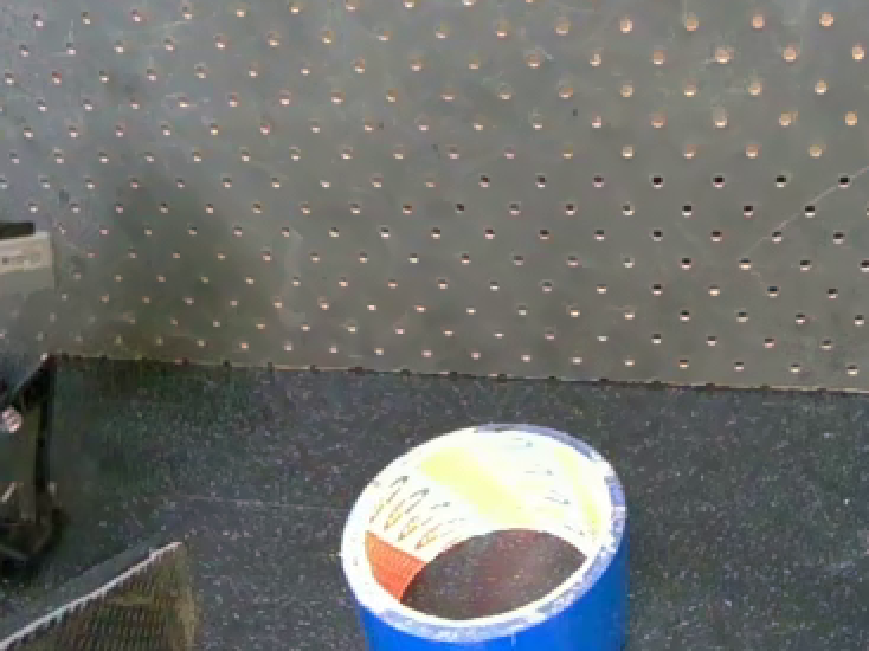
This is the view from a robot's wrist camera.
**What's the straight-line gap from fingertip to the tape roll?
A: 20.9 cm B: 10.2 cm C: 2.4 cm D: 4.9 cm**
A

